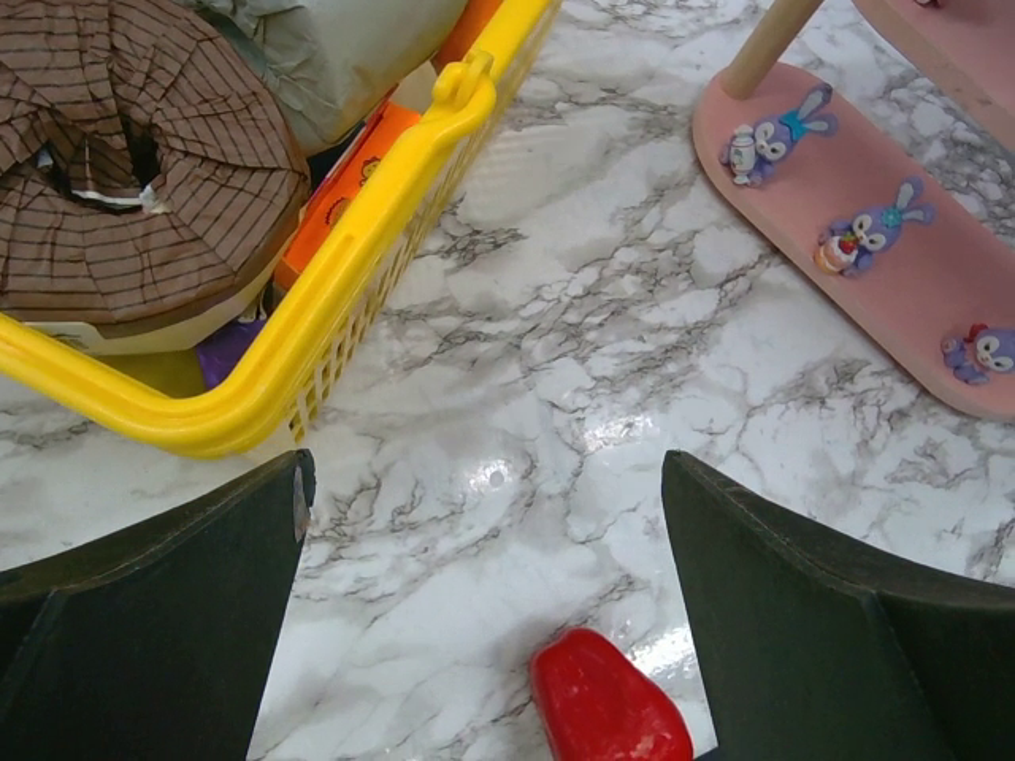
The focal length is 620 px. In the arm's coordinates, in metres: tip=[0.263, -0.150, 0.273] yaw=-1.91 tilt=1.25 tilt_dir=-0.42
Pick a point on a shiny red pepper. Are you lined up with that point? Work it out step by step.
Shiny red pepper: pixel (605, 712)
Going straight down, the gripper lands at: (402, 564)
Error right in the image ≈ 0.108 m
Error up in the image ≈ -0.080 m
Image right, in the arm's axes = (cos(yaw), sin(yaw)) = (cos(-1.91), sin(-1.91)) = (-0.333, -0.943)
Image up, in the arm's axes = (-sin(yaw), cos(yaw)) = (0.943, -0.333)
Move = error right * image right + error up * image up = 0.108 * (-0.333, -0.943) + (-0.080) * (0.943, -0.333) = (-0.111, -0.075) m
Target = tip + move = (0.263, -0.150) + (-0.111, -0.075) = (0.152, -0.225) m
Length of the move = sqrt((-0.111)^2 + (-0.075)^2) = 0.134 m
Lined up (within 0.02 m)? 0.134 >= 0.02, so no
